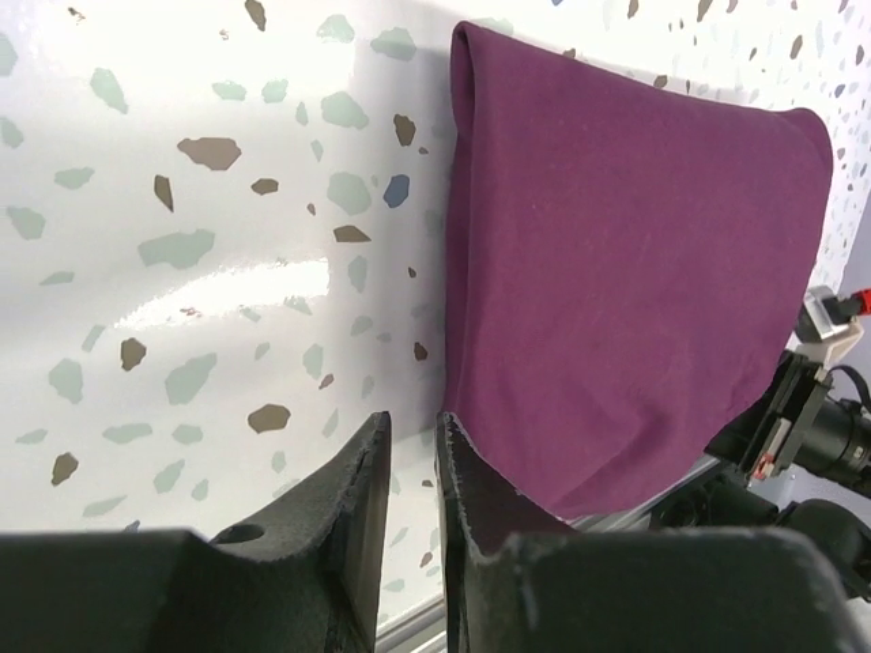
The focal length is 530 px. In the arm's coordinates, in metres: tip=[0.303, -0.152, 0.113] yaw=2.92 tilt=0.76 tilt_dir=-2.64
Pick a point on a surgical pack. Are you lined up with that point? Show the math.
Surgical pack: pixel (626, 272)
Spot straight below the gripper: (283, 317)
Offset right in the picture ≈ 0.144 m
Offset up in the picture ≈ 0.013 m
Picture right, in the arm's axes = (cos(yaw), sin(yaw)) = (cos(2.92), sin(2.92)) = (-0.976, 0.220)
Picture up, in the arm's axes = (-sin(yaw), cos(yaw)) = (-0.220, -0.976)
Move = offset right × picture right + offset up × picture up = 0.144 × (-0.976, 0.220) + 0.013 × (-0.220, -0.976) = (-0.143, 0.019) m
Goal = tip + move = (0.303, -0.152) + (-0.143, 0.019) = (0.160, -0.133) m
Distance to move = √((-0.143)² + 0.019²) = 0.144 m
Lined up (within 0.02 m)? 0.144 ≥ 0.02, so no
